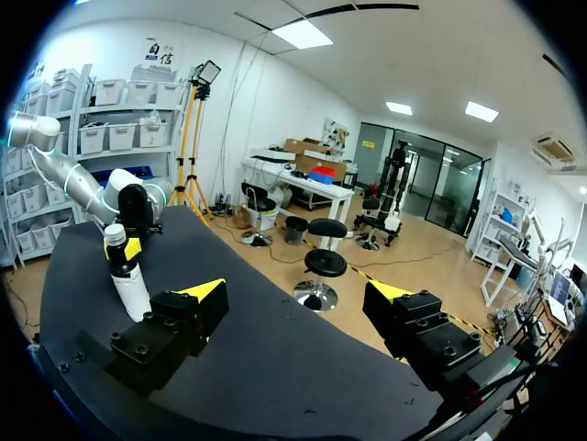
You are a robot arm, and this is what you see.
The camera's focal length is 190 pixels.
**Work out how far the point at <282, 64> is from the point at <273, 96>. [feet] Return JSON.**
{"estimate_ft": 1.9}

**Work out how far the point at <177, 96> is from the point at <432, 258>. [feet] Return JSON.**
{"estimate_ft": 12.3}

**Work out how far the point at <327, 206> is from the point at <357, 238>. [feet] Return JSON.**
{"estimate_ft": 3.8}

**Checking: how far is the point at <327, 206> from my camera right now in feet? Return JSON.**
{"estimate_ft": 12.0}

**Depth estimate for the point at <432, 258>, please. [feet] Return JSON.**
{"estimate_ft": 7.8}

